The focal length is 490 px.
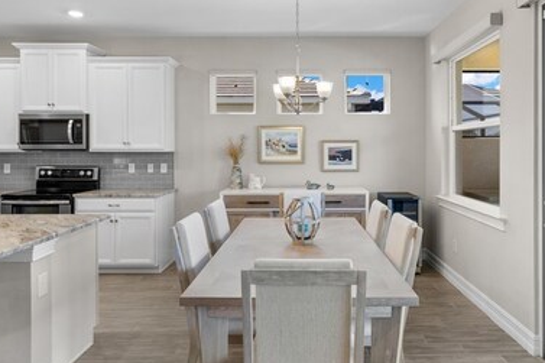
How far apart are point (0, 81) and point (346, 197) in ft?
13.1

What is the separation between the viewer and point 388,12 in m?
4.61

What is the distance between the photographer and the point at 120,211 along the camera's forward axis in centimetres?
519

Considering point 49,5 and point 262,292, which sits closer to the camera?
point 262,292

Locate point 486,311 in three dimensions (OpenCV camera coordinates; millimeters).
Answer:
(1688, 1019, 3796)

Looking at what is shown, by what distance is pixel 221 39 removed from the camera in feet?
18.9

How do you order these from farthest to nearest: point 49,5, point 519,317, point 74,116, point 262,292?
point 74,116, point 49,5, point 519,317, point 262,292

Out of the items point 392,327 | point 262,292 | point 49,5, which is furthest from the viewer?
point 49,5

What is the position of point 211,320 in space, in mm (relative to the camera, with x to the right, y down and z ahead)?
(-249, 576, 2092)

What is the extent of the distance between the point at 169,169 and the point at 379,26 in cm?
288

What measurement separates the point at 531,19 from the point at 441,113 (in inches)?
81.7

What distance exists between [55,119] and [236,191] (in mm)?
2098

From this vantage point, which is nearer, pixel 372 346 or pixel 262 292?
pixel 262 292

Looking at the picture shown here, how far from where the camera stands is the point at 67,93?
5.38 meters

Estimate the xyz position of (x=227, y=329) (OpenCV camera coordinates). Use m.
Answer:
(-0.19, 0.63, 2.16)

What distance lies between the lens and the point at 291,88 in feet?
11.7

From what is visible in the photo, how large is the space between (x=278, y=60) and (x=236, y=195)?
1706mm

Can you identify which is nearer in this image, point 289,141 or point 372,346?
point 372,346

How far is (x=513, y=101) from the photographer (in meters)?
3.27

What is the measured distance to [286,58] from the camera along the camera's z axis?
224 inches

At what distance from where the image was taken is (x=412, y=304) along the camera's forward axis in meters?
1.87

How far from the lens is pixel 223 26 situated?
5.28 metres

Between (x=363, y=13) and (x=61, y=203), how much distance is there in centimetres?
358
